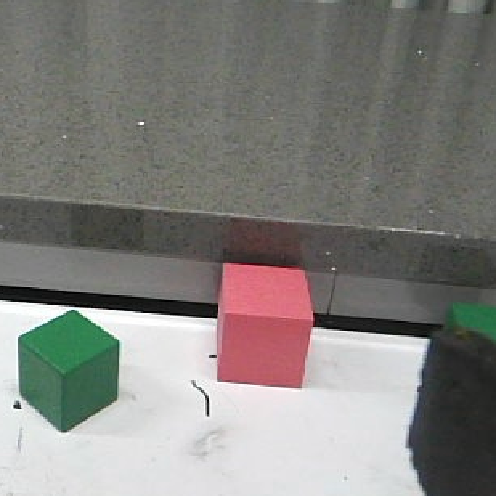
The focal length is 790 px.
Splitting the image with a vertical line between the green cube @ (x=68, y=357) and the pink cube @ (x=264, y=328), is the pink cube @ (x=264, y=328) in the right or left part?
right
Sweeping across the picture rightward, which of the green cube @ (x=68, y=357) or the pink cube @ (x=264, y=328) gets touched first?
the green cube
